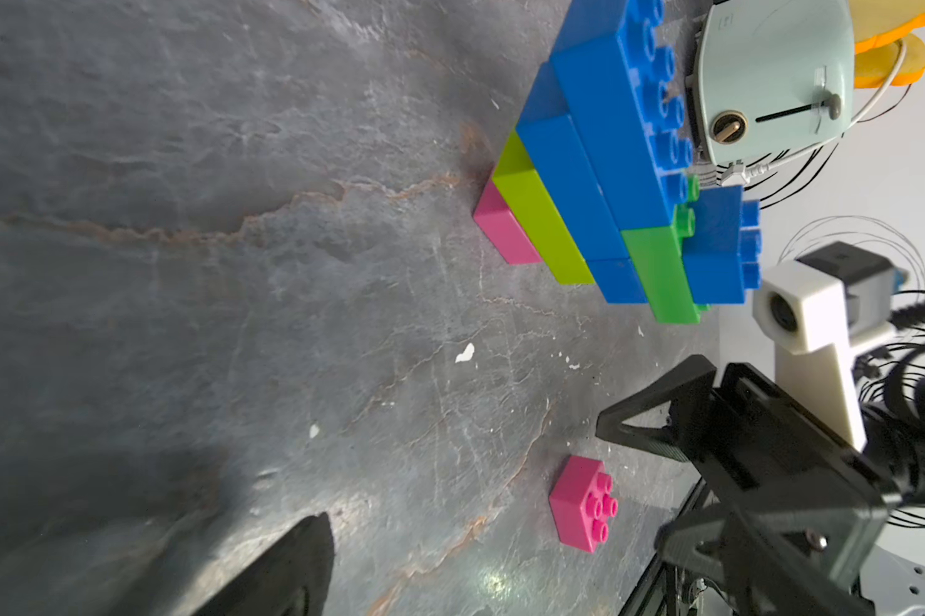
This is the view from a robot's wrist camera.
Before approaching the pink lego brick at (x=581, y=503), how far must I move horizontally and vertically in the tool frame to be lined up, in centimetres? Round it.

3 centimetres right, then 10 centimetres down

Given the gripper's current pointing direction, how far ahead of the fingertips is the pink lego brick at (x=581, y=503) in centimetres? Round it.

8 centimetres

